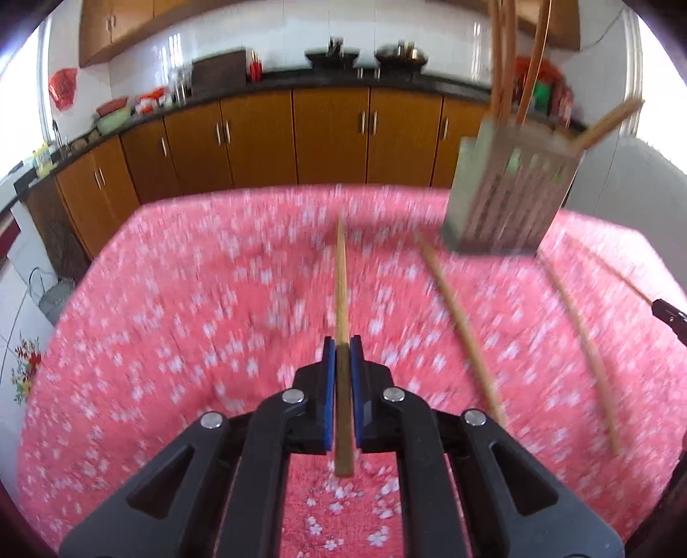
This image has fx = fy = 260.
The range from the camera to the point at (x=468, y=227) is 8.9 inches.
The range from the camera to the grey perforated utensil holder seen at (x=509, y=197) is 7.9 inches.
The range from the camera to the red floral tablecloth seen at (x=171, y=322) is 7.3 inches.
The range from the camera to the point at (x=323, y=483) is 4.4 inches.
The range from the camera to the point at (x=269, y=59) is 48.0 inches.
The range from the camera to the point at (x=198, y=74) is 46.3 inches.
